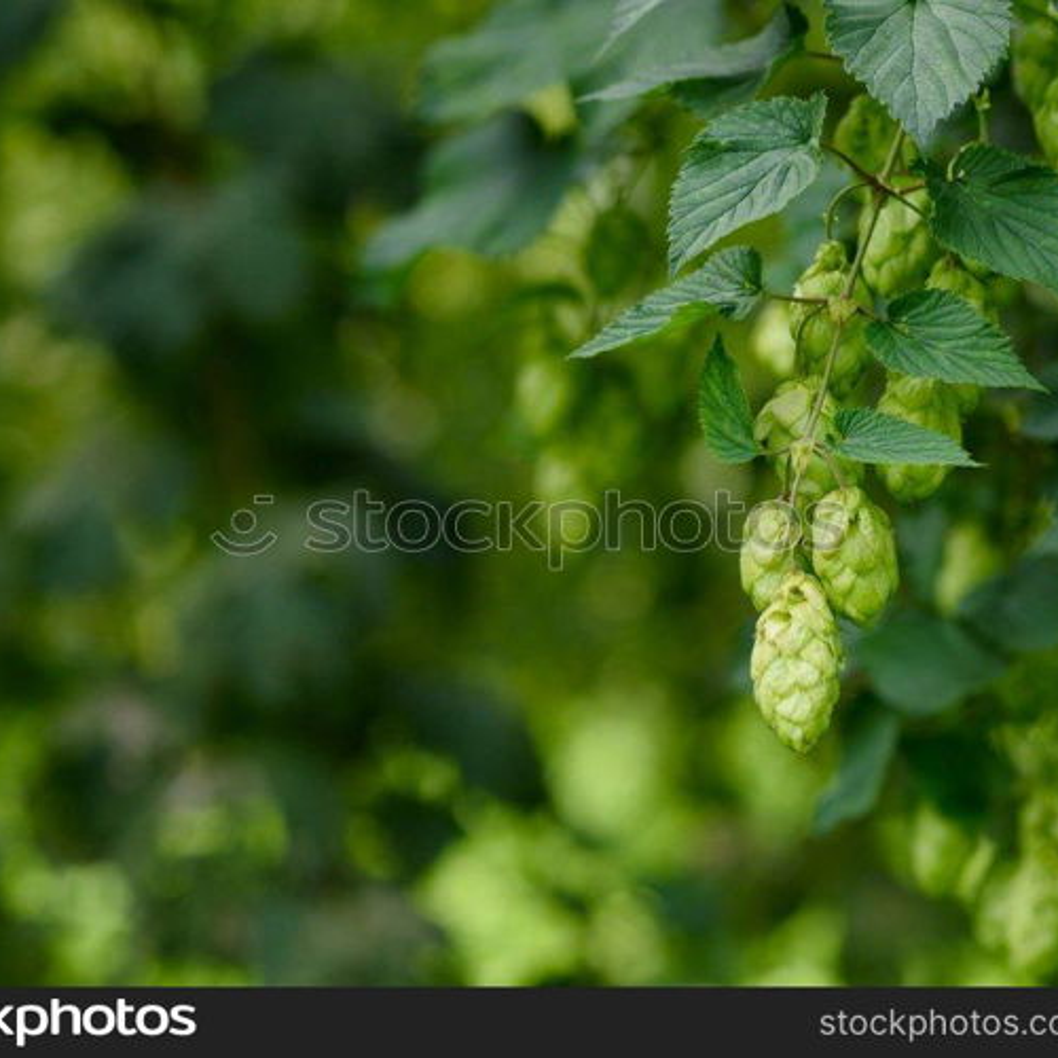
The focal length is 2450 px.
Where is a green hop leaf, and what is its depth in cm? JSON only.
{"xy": [688, 301], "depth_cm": 53.8}
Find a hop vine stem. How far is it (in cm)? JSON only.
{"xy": [838, 329], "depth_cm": 54.7}
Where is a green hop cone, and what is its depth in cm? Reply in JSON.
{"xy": [796, 663], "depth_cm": 52.3}
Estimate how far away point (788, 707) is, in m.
0.528
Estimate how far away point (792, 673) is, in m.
0.524
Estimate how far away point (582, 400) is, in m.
0.777
